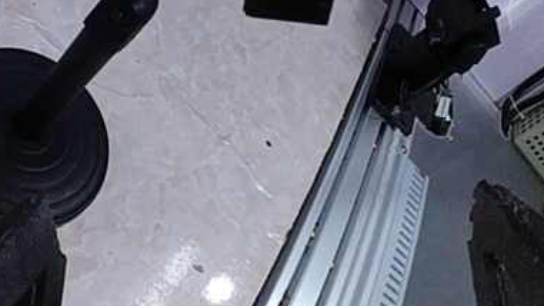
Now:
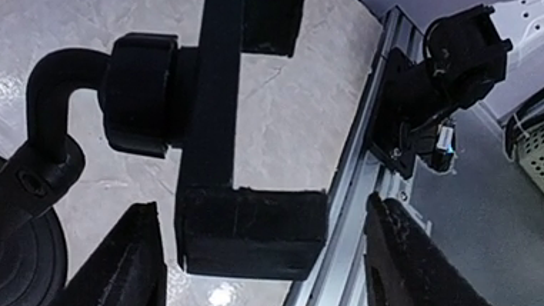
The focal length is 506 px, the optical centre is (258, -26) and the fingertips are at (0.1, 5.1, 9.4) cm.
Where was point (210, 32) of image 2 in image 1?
out of view
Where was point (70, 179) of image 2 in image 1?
[147, 14]
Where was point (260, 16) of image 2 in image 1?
out of view
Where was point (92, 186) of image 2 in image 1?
[129, 99]
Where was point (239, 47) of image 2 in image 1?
out of view
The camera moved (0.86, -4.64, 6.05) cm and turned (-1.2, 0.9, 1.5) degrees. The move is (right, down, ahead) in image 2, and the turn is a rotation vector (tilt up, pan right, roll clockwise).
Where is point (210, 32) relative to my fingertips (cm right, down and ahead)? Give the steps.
In image 1: out of view, so can't triangulate
Depth ≈ 10.2 cm
Right of the camera = (x − centre x) × depth / focal length = (210 − 258) × 10.2 / 506 = -1.0 cm
Down from the camera = (y − centre y) × depth / focal length = (32 − (-26)) × 10.2 / 506 = 1.2 cm
Offset = (right, down, depth) − fingertips = (-1.0, 1.2, 10.2) − (0.1, 5.1, 9.4) = (-1.1, -3.9, 0.8) cm
Between the fingers? no
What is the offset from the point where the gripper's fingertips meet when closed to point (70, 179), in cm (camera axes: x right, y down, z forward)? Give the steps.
In image 1: (147, 14)
Lens distortion: too large to triangulate
Depth ≈ 13.0 cm
Right of the camera ≈ -5.4 cm
Down from the camera ≈ 5.9 cm
Offset = (right, down, depth) − fingertips = (-5.4, 5.9, 13.0) − (0.1, 5.1, 9.4) = (-5.5, 0.8, 3.6) cm
Between the fingers? no
